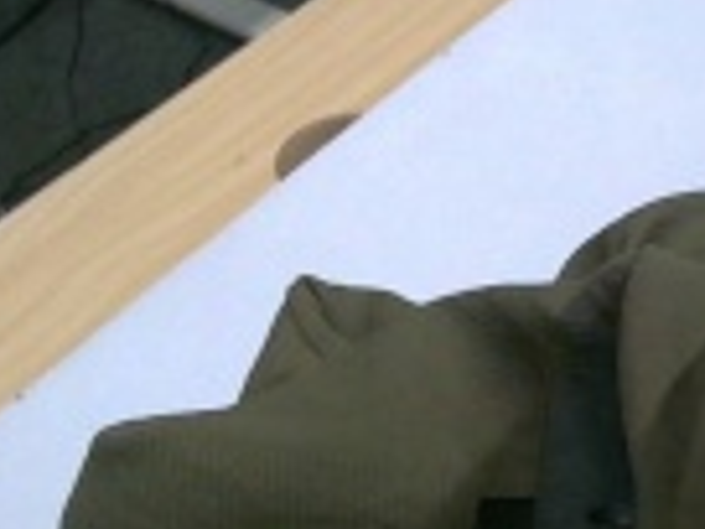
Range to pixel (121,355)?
Estimated at 37.1 cm.
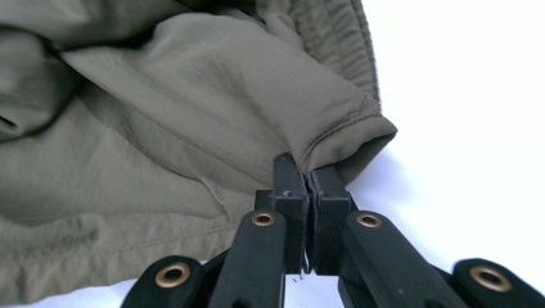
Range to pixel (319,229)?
Estimated at 7.9 cm.
